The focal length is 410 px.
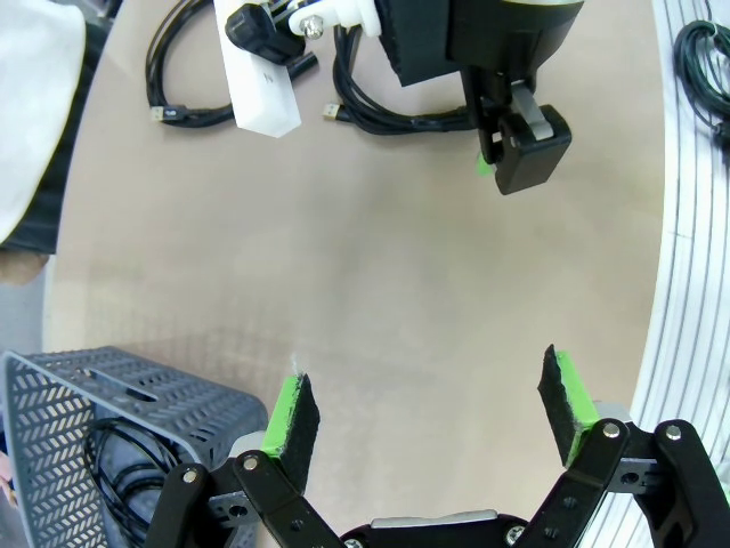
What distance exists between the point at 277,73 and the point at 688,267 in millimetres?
506

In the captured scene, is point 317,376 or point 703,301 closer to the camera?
point 317,376

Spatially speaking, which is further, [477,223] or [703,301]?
[703,301]

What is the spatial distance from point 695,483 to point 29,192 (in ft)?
1.781

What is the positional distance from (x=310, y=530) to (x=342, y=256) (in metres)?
0.263

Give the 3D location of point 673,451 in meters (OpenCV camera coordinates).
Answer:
(0.075, 0.042, 0.075)

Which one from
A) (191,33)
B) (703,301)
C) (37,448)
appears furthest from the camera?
(703,301)

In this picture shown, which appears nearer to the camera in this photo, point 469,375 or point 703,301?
point 469,375

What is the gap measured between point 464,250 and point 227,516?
0.261 meters

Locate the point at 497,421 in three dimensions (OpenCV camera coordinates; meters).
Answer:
(0.105, 0.113, 0.308)

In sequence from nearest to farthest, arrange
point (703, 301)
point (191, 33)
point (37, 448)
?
point (37, 448) → point (191, 33) → point (703, 301)

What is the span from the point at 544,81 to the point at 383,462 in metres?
0.347

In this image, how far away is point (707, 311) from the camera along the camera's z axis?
1.312 feet

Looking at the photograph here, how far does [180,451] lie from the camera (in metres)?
0.312

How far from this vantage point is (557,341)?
30.1 cm

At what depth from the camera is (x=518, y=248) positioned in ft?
0.999

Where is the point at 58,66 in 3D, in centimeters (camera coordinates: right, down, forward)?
(-33.9, -23.4, 31.9)

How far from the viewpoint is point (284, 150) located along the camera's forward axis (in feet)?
1.088

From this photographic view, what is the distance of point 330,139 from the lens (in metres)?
0.326

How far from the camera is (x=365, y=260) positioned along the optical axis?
32.3 centimetres

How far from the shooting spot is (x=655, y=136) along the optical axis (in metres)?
0.283

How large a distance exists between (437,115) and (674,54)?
411 mm

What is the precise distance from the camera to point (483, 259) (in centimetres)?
30.9
